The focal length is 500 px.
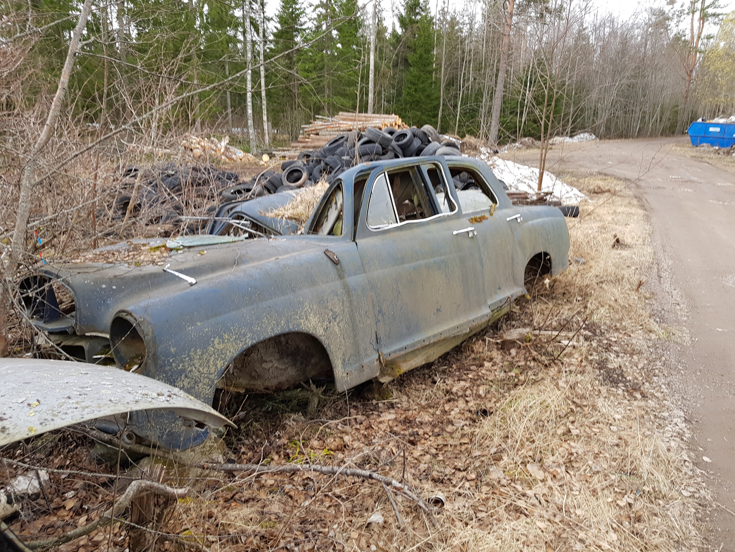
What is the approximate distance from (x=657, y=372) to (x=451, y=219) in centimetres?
225

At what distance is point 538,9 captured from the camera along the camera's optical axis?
69.1ft

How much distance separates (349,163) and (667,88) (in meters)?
39.7

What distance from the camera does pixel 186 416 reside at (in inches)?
72.6

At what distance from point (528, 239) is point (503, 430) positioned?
2351 mm

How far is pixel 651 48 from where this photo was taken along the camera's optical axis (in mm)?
40781

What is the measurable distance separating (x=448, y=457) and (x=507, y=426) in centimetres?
53

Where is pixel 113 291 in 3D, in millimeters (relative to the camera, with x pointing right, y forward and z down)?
(-1546, 3025, 97)

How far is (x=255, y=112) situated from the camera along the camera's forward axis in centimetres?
2919

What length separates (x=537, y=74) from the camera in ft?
33.1

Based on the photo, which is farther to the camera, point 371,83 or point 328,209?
point 371,83

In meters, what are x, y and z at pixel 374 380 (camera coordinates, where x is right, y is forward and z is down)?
(0.05, 3.93, 0.83)

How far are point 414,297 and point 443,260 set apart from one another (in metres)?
0.48

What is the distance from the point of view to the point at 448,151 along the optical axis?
35.9 feet

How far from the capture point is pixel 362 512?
2721mm

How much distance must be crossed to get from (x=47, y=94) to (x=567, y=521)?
23.9 feet

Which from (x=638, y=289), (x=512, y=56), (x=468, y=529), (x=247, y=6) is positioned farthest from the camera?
(x=512, y=56)

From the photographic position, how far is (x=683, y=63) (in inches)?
1513

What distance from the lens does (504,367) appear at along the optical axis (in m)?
4.46

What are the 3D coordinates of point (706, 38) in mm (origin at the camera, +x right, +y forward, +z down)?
(26456, 38812, -18517)

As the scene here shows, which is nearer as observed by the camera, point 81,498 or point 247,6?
point 81,498

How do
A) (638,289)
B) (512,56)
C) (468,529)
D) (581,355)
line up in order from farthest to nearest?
(512,56)
(638,289)
(581,355)
(468,529)

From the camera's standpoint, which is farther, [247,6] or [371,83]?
[371,83]
